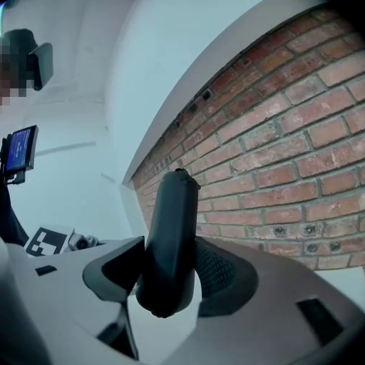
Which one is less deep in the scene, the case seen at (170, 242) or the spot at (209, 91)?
the case seen at (170, 242)
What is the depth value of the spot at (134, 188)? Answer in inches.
51.2 in
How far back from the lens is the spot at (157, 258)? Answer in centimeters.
7.9 cm
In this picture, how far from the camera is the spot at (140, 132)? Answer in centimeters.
49.5 cm
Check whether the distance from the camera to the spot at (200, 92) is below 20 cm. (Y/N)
N
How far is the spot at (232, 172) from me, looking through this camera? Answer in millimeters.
359 mm
